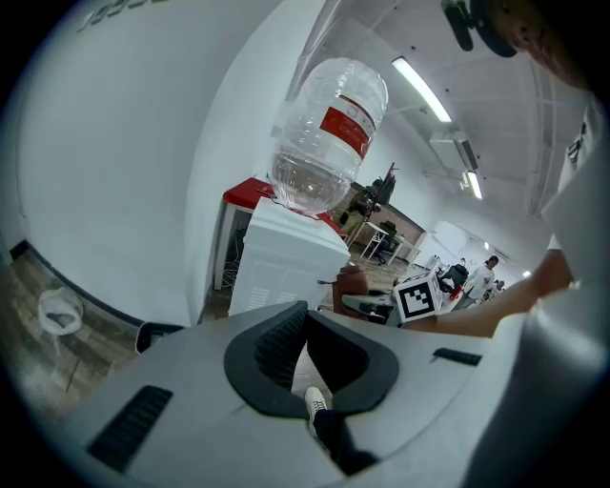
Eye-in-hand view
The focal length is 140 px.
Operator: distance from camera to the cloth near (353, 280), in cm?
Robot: The depth is 30.4 cm.
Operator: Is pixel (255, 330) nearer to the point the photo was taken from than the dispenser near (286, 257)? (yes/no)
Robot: Yes.
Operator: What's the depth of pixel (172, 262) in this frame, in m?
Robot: Close to 0.364 m.
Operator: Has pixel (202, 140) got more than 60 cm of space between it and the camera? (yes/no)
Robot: No.
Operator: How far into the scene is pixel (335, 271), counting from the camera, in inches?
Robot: I'd estimate 15.5 in.
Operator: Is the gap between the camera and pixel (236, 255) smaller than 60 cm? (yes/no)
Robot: No.
